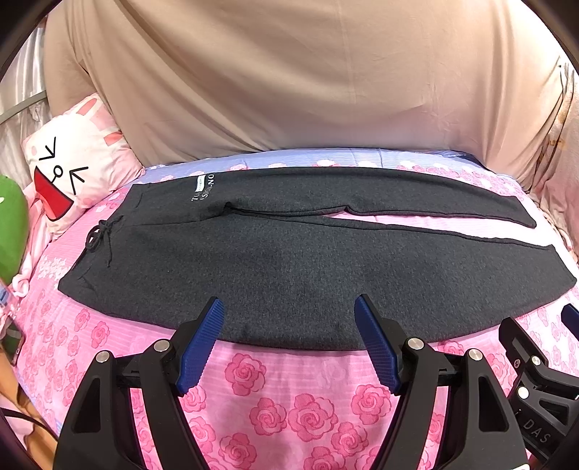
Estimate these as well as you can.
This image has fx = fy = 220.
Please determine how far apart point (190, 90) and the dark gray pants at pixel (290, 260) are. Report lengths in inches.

17.5 in.

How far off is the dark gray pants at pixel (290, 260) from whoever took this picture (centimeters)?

25.2 cm.

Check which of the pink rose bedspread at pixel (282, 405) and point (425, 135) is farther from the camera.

Point (425, 135).

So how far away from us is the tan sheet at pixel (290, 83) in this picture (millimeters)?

355 mm.

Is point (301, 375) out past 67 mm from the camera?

Yes.

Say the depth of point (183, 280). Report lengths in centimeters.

23.4 cm.

